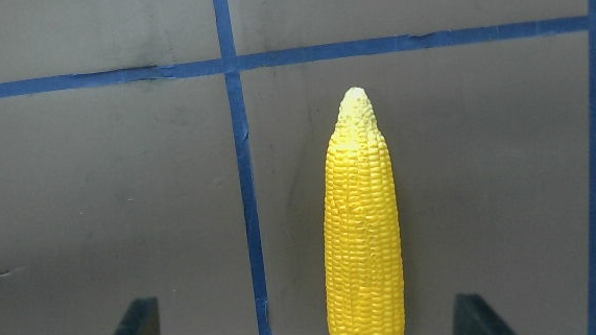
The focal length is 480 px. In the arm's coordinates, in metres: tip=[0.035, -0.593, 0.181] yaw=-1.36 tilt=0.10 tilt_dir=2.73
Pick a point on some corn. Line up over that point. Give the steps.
Corn: pixel (363, 236)
Where the gripper would land: (296, 168)
Error right in the picture ≈ 0.041 m
Error up in the picture ≈ -0.031 m
Picture right, in the arm's axes = (cos(yaw), sin(yaw)) = (cos(-1.36), sin(-1.36)) = (0.209, -0.978)
Picture up, in the arm's axes = (-sin(yaw), cos(yaw)) = (0.978, 0.209)
Move = error right × picture right + error up × picture up = 0.041 × (0.209, -0.978) + (-0.031) × (0.978, 0.209) = (-0.022, -0.047) m
Goal = tip + move = (0.035, -0.593) + (-0.022, -0.047) = (0.013, -0.640) m
Length of the move = √((-0.022)² + (-0.047)²) = 0.052 m
Already lined up (within 0.02 m)? 0.052 ≥ 0.02, so no
